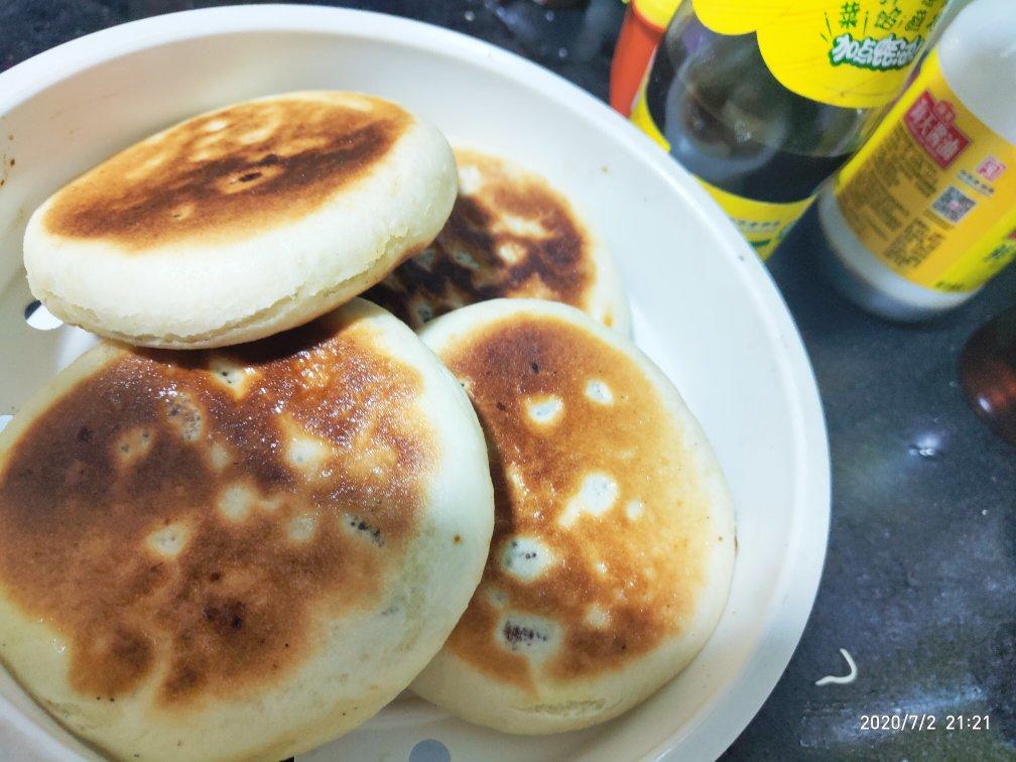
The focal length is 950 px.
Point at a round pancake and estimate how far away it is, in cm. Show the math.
Pixel: (581, 522)
Edge pixels: (570, 308), (587, 724)
Size in the image = √((587 − 570)² + (724 − 308)²) = 416 px
Real size ≈ 10.8 cm
Distance = focal length × real size ÷ size in the image = 950 × 10.8 ÷ 416 = 24.7 cm
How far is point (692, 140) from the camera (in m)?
0.306
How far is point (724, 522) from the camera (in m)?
0.257
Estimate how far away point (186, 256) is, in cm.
21.5
